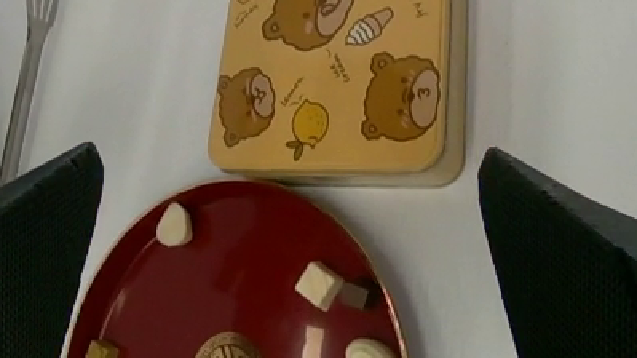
Straight-line range from the fingertips to the round red plate at (160,301): 41.6 centimeters.
The side offset from the fingertips to the lid at (334,69) works out to 2.7 centimeters right.
In the pointing direction, the distance still to close between the jaws and the lid at (334,69) is 21.4 centimeters.
